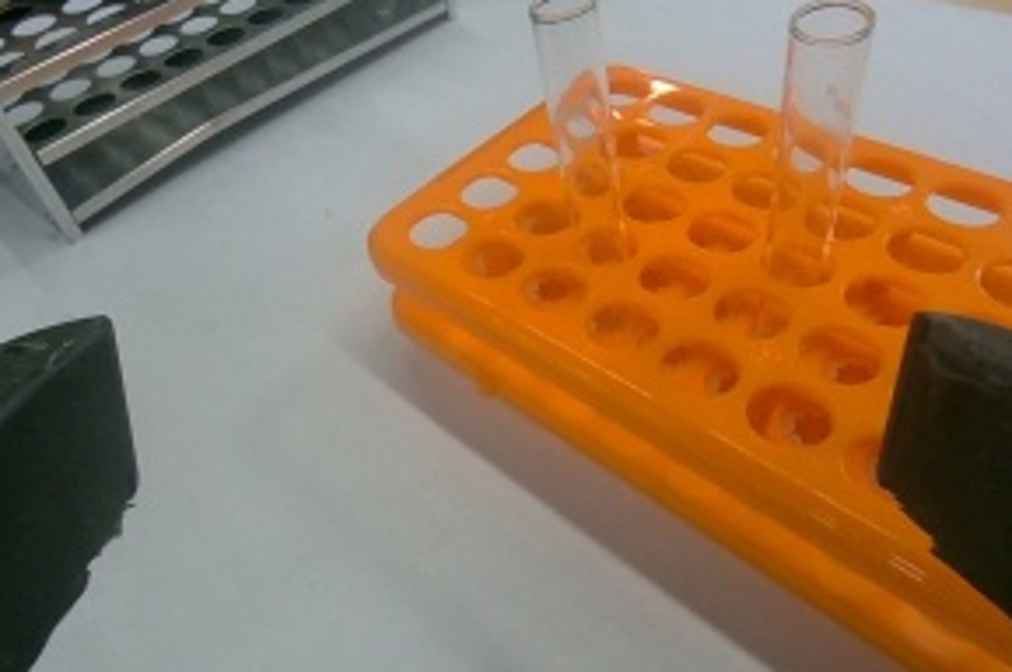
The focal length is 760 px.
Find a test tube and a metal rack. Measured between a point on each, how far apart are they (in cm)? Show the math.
Test tube: at (831, 29), depth: about 14.5 cm
Metal rack: at (103, 64), depth: about 33.3 cm
Gap across the image: about 23.4 cm
Depth gap = 33.3 - 14.5 = 18.8 cm
Total distance = sqrt(gap across the image^2 + depth gap^2) = sqrt(23.4^2 + 18.8^2) = 30.0 cm
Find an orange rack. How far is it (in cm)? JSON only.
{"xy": [705, 372], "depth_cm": 18.2}
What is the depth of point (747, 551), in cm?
17.8
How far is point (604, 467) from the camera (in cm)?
20.4
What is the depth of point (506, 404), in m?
0.241
